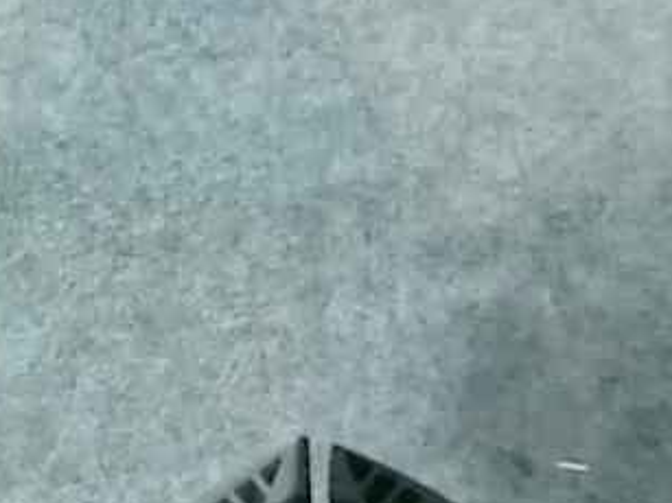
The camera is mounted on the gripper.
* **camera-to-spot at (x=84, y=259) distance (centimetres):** 18.4
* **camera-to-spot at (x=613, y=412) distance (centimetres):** 15.0
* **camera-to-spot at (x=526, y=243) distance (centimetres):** 15.9
